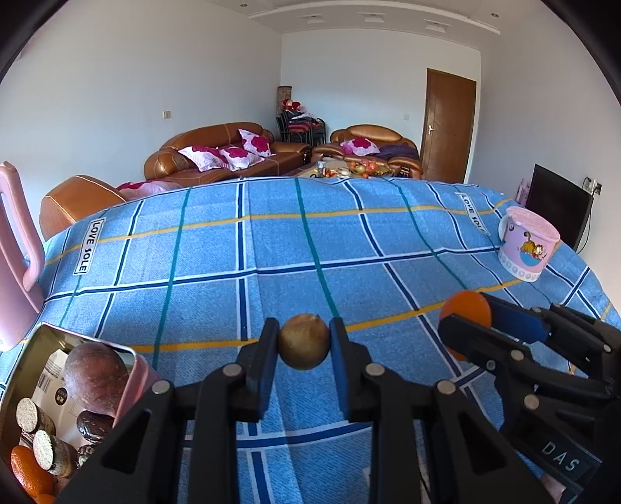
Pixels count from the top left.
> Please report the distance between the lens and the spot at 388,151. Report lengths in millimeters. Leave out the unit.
2874
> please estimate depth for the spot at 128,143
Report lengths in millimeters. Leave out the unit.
1585
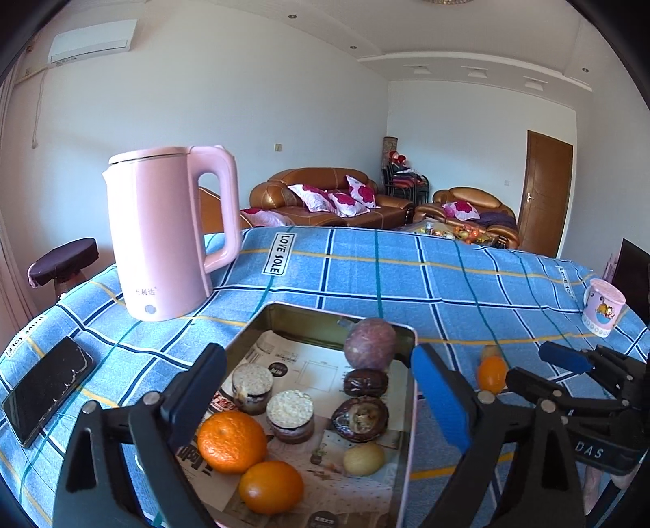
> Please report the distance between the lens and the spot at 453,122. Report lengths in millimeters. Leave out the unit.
3095
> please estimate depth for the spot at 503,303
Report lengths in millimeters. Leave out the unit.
317
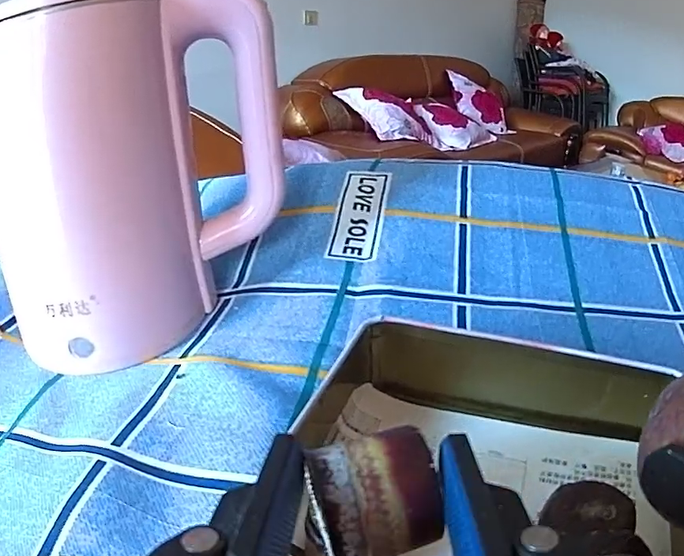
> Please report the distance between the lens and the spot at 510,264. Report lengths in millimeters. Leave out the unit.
318
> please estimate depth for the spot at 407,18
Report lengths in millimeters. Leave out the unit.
2936
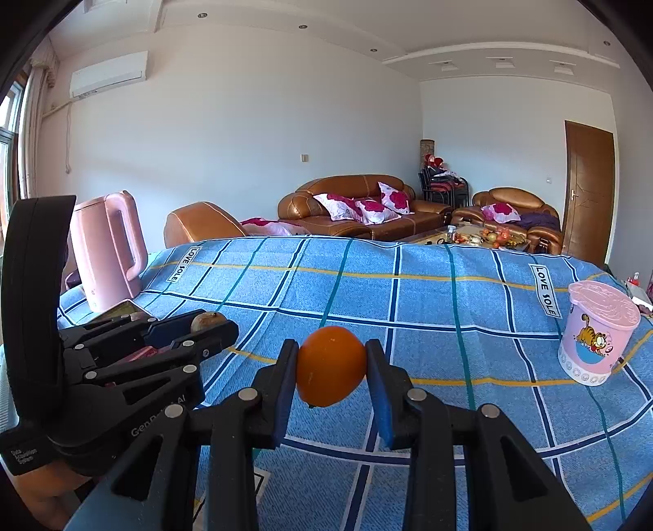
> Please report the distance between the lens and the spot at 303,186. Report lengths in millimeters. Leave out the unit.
2641
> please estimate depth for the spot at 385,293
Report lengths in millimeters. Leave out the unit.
315
